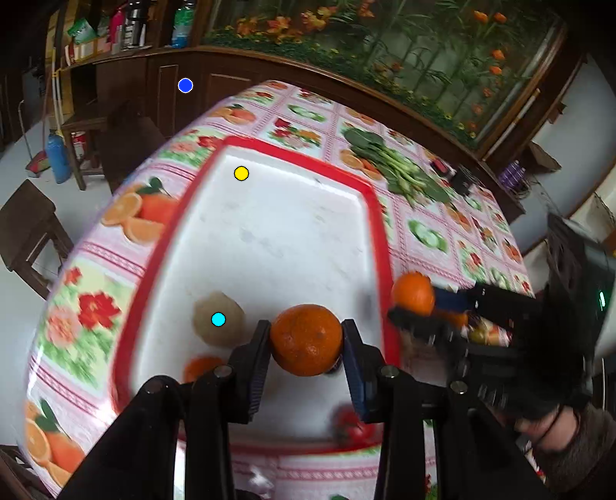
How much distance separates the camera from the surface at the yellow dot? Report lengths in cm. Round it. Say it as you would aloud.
twenty-six centimetres
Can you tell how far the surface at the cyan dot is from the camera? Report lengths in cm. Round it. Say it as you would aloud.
fourteen centimetres
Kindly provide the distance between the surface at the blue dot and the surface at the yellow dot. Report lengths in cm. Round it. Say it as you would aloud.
one hundred twenty-three centimetres
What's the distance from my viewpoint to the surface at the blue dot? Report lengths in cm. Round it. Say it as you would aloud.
eighty-nine centimetres
